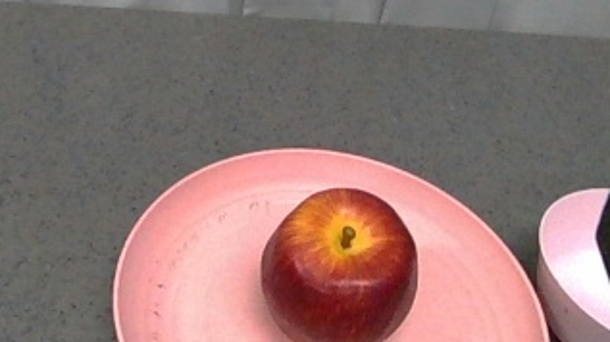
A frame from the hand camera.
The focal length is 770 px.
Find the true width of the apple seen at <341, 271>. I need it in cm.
Something like 8.2 cm.
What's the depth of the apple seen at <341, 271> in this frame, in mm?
Roughly 367 mm from the viewpoint.
